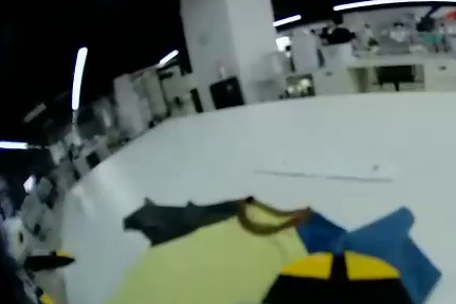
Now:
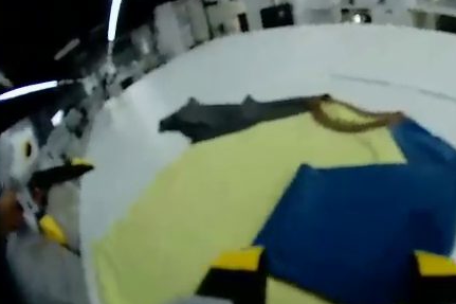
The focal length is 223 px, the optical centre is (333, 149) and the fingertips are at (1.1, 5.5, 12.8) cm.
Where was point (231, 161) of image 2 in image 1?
[180, 263]
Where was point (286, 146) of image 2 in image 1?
[218, 250]
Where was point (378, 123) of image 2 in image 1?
[289, 223]
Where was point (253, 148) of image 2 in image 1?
[195, 252]
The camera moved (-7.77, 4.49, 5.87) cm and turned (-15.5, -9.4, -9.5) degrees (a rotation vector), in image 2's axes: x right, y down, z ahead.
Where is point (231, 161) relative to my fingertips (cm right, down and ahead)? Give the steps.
Match in image 1: (180, 263)
Lens distortion: too large to triangulate
Depth by eye: about 25.4 cm
Right of the camera: about -12.6 cm
Down from the camera: about 1.5 cm
Offset = (right, down, depth) - fingertips = (-12.6, 1.5, 25.4) - (1.1, 5.5, 12.8) = (-13.7, -4.0, 12.6) cm
Would closing now pinch that exact spot? no
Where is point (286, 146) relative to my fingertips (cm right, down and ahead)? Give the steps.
Match in image 1: (218, 250)
Lens distortion: too large to triangulate
Depth by eye: about 26.2 cm
Right of the camera = (x - centre x) * depth / focal length = (286 - 333) * 26.2 / 223 = -5.5 cm
Down from the camera = (y - centre y) * depth / focal length = (146 - 149) * 26.2 / 223 = -0.4 cm
Offset = (right, down, depth) - fingertips = (-5.5, -0.4, 26.2) - (1.1, 5.5, 12.8) = (-6.6, -5.9, 13.4) cm
Would closing now pinch that exact spot? no
